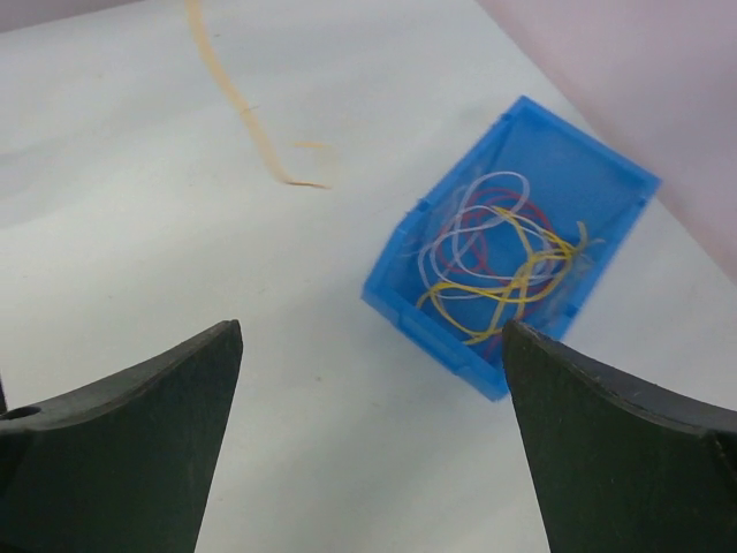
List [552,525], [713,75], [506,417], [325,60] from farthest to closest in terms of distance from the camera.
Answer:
[325,60], [713,75], [506,417], [552,525]

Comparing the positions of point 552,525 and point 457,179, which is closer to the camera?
point 552,525

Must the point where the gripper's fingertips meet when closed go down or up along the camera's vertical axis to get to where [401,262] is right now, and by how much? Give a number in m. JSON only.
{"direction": "up", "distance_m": 0.033}

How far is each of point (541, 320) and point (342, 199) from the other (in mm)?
243

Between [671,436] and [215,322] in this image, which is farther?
[215,322]

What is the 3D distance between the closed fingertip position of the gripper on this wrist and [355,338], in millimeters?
286

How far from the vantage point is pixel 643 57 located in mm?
493

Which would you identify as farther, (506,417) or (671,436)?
(506,417)

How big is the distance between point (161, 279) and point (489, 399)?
33.1 centimetres

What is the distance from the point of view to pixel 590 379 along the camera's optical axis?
9.2 cm

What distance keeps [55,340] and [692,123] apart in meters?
0.674

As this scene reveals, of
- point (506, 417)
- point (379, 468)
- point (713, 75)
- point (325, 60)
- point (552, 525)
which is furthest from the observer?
point (325, 60)

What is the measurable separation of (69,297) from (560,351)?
0.462 m

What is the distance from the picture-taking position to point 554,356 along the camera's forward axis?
0.107m

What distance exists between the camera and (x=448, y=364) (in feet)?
1.316

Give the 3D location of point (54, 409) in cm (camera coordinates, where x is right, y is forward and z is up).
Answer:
(-5.6, 7.8, -2.3)

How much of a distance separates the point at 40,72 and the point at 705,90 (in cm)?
74.8

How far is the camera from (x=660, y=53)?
475 mm

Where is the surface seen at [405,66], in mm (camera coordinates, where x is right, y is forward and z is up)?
(43, 595, 283)

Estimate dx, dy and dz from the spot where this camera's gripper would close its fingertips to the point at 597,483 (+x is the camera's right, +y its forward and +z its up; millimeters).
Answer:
(44, -63, -23)

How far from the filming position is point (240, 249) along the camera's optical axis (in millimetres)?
462

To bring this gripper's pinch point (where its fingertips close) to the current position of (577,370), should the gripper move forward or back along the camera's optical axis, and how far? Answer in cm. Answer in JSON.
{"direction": "back", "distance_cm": 5.2}

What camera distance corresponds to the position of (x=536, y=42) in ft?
2.014

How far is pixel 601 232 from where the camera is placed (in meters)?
0.436

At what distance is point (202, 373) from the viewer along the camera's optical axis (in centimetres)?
11.6

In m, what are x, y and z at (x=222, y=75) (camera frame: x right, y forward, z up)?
(-0.189, 0.561, 0.256)

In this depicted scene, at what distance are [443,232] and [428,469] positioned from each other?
0.760 ft
